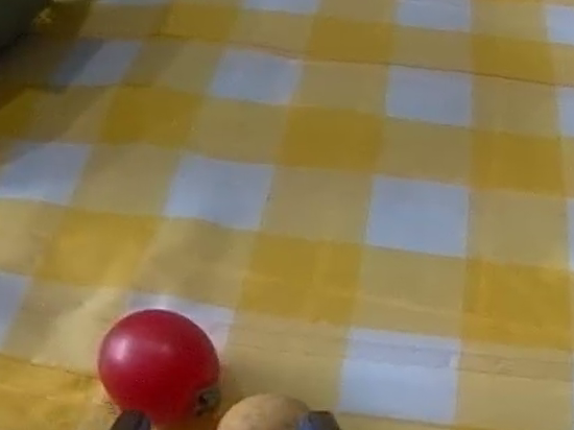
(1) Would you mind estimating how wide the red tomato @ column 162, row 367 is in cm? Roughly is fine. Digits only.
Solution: 3
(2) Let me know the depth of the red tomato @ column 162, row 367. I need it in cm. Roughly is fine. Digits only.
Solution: 18
